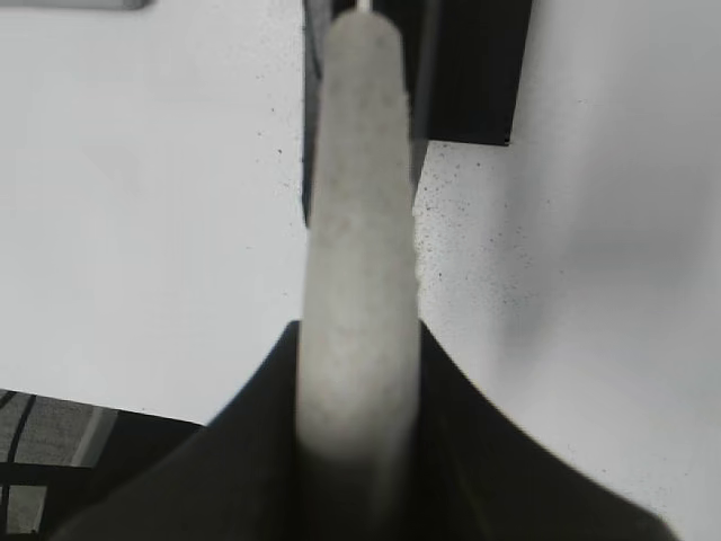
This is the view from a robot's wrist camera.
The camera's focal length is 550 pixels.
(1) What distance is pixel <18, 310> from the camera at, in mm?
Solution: Looks like 286 mm.
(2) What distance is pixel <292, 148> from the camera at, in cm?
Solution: Looks like 23.0 cm.
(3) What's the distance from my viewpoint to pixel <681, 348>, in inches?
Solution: About 9.3 in from the camera.
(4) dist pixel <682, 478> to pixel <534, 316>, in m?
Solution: ~0.109 m
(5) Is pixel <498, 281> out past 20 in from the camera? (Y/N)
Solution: N
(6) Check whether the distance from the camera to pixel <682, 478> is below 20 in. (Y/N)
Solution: Y
